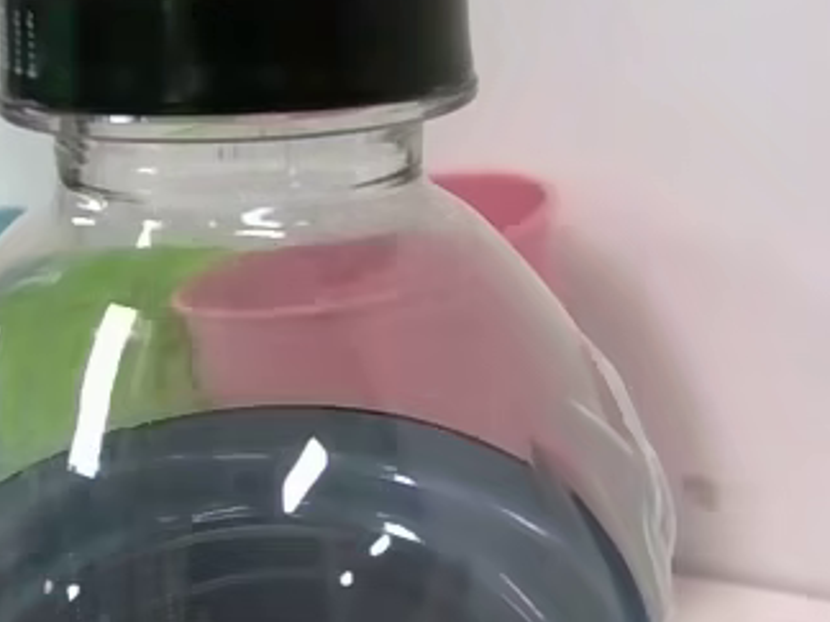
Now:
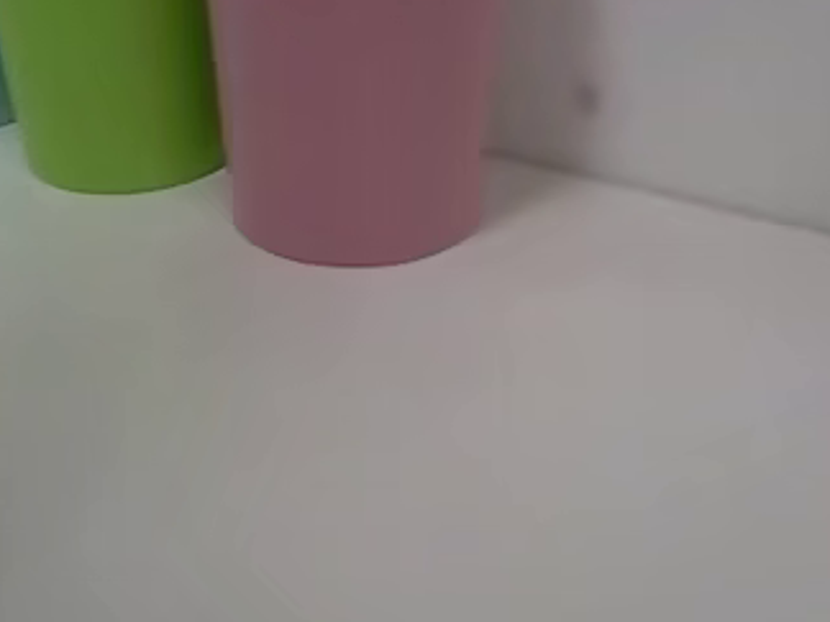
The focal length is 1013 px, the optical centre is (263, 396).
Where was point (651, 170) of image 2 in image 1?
[803, 567]
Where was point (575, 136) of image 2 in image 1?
[697, 533]
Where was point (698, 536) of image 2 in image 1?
out of view
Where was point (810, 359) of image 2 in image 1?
out of view
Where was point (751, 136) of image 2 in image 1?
out of view
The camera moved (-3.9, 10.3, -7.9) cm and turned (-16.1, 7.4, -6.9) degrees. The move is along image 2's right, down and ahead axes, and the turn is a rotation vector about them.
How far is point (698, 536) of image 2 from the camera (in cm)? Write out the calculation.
Match in image 1: out of view, so can't triangulate
Depth by eye ≈ 38.6 cm
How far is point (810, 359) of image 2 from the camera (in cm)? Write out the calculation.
Match in image 1: out of view, so can't triangulate
Depth by eye ≈ 46.7 cm
